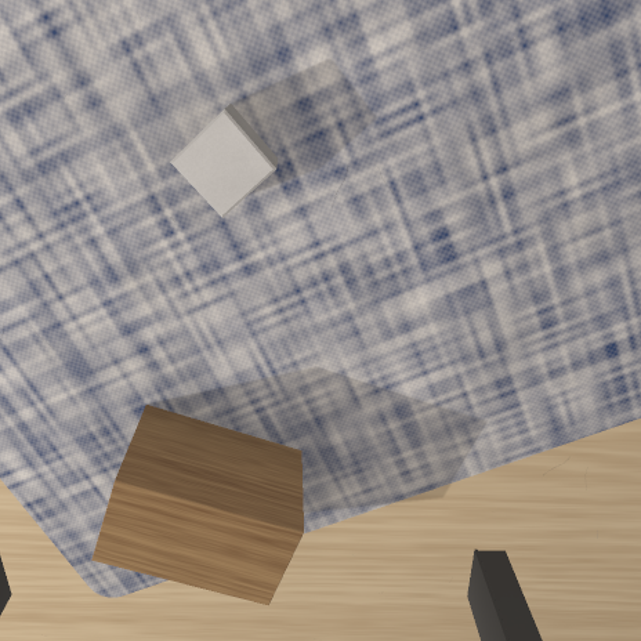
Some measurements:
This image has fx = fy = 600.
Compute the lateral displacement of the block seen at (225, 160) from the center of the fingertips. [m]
left by 0.016 metres

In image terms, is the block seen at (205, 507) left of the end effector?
yes

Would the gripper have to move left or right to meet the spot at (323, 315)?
right

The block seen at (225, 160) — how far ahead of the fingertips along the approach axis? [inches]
5.9 inches

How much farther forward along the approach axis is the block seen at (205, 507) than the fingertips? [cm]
11.5 centimetres

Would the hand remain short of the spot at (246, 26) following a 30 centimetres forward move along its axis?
no

